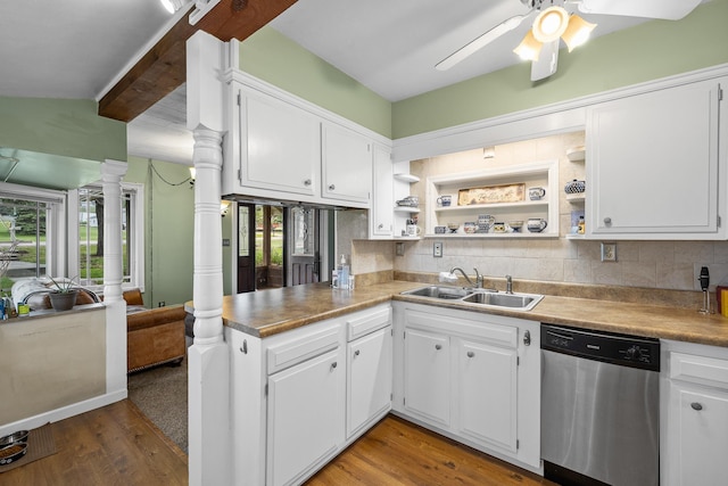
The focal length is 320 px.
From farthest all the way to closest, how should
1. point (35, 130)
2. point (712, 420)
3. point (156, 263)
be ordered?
point (156, 263) → point (35, 130) → point (712, 420)

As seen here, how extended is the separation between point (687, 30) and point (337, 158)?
7.32 feet

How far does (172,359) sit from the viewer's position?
3375 mm

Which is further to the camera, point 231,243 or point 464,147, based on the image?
point 231,243

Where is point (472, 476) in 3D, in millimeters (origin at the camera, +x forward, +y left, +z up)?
(1900, -642, -1379)

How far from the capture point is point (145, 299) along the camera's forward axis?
4.95m

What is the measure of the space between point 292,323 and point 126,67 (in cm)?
211

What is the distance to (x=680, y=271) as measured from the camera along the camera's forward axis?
2047 mm

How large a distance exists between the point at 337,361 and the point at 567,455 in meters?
1.39

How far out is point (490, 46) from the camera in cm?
220

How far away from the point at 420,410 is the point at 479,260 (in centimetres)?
133

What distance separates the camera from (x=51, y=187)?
3.93 m

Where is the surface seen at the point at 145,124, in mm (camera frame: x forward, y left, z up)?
(3410, 2324, 1255)

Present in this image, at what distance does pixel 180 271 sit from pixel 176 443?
3708 millimetres

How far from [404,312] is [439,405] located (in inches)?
26.5

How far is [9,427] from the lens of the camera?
230 centimetres

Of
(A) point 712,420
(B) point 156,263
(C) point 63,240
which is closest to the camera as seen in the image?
(A) point 712,420

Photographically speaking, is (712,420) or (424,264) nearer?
(712,420)

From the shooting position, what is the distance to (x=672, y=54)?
1897mm

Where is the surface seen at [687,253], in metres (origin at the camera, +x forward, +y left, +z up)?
(2.03, -2.05, -0.06)

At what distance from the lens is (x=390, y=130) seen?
10.1ft

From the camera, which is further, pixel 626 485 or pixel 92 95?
pixel 92 95

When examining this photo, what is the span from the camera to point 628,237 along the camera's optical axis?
1.97m
